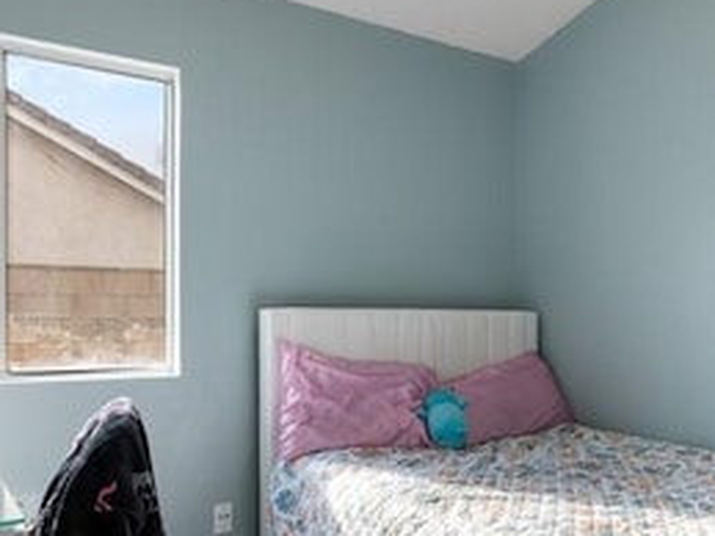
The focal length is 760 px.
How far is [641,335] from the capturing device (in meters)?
3.10

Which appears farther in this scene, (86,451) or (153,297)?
(153,297)

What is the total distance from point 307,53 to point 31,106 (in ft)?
3.46

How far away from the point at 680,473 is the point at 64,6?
2.65 meters

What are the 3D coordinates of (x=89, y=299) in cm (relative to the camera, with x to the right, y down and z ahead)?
(-96, 13, 304)

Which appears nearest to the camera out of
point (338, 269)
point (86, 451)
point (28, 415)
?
point (86, 451)

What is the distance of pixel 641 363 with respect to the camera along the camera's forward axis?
10.2 ft

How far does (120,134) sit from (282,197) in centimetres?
64

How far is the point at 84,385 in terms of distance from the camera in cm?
286

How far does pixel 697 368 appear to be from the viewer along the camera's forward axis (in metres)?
2.84

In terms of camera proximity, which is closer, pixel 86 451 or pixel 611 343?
pixel 86 451

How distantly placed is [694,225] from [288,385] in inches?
67.4

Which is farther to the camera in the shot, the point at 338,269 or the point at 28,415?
the point at 338,269

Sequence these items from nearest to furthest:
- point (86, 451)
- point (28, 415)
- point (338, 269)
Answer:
point (86, 451) → point (28, 415) → point (338, 269)

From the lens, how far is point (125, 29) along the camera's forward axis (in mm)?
3029

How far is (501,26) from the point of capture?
360 centimetres

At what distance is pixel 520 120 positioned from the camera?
3.89 metres

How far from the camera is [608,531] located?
1755 millimetres

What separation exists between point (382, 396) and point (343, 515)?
2.19 ft

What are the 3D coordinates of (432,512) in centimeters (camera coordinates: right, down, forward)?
(21, 68, 207)

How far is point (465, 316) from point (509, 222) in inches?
26.4

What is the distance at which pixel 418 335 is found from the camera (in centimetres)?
334

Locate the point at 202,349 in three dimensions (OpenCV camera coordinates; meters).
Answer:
(-0.57, 0.33, 3.07)
